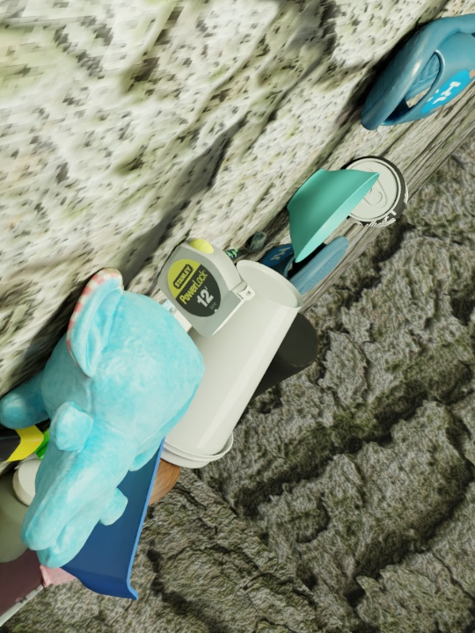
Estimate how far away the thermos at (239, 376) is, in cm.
89.3
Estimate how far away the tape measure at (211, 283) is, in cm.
59.3
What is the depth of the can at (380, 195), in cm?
96.9
